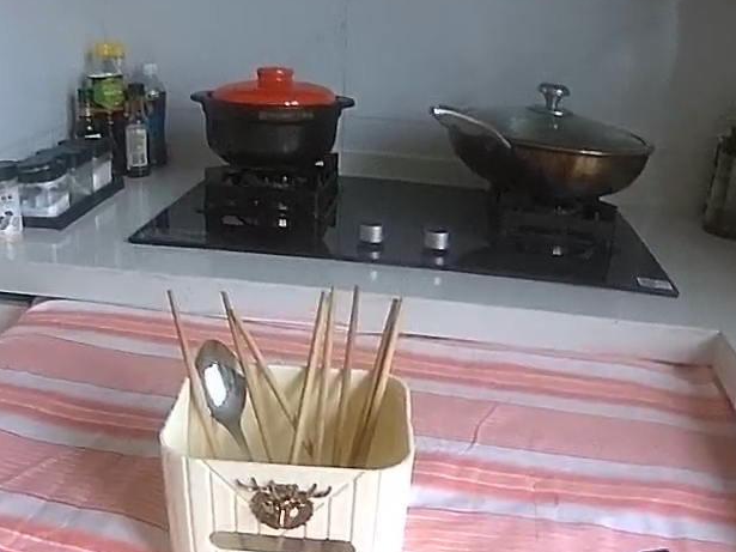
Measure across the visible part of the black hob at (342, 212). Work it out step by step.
Actual size ~ 74.2 cm
Edge pixels: (180, 196), (642, 243)
Size in the image = sqrt((642 - 180)**2 + (243 - 196)**2) = 464 px
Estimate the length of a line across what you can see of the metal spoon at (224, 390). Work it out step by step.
Actual size ~ 7.5 cm
Edge pixels: (213, 340), (235, 440)
Size in the image = sqrt((235 - 213)**2 + (440 - 340)**2) = 102 px
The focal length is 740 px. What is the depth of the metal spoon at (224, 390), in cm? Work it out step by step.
Depth = focal length * actual size / size in the image = 740 * 7.5 / 102 = 54.4 cm
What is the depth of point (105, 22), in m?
1.311
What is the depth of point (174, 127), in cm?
139.6
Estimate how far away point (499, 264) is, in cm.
95.0
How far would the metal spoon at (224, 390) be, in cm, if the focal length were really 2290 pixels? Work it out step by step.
Depth = focal length * actual size / size in the image = 2290 * 7.5 / 102 = 168.4 cm
